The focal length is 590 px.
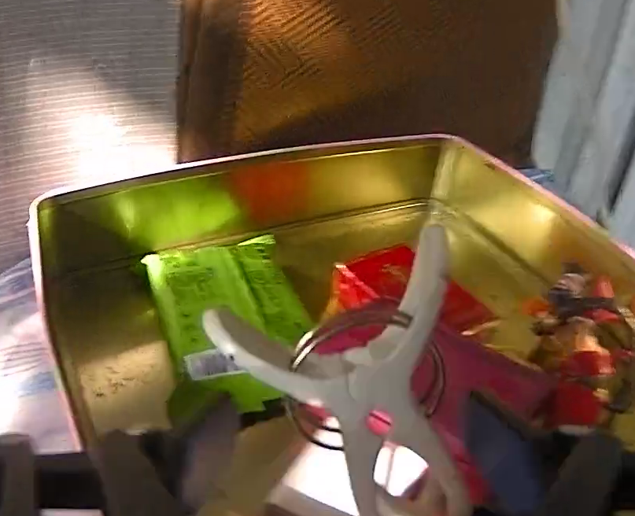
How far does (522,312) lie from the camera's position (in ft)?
1.18

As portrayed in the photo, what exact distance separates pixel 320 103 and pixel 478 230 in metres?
0.15

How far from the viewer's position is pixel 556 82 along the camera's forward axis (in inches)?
20.13

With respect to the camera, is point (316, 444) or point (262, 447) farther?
point (262, 447)

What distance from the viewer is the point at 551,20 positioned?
1.479 ft

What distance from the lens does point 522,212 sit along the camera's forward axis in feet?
1.23

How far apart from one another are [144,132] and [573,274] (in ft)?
0.84

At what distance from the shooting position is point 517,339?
0.34 metres

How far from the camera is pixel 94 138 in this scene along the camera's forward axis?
0.31 metres

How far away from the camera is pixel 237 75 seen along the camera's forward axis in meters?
0.32

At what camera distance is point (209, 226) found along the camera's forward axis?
36.4cm

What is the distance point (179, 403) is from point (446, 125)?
0.31 metres

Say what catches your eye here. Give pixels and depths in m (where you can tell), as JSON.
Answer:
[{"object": "brown woven cushion", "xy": [360, 23], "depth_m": 0.344}, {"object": "wire ring", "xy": [384, 377]}, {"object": "green packet", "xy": [198, 285], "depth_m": 0.305}]

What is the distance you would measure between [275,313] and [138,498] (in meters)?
0.22

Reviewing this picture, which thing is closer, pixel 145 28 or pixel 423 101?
pixel 145 28

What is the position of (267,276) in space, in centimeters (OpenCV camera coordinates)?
(-2.7, 1.0, 31.9)

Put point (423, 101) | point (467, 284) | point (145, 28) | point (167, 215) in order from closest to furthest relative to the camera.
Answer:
point (145, 28), point (167, 215), point (467, 284), point (423, 101)

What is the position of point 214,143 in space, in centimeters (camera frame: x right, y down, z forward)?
(-6.2, -6.8, 34.5)
